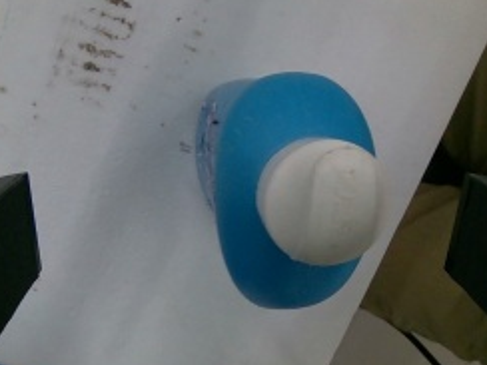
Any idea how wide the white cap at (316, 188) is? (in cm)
About 2.9cm
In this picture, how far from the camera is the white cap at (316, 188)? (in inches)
About 4.0in
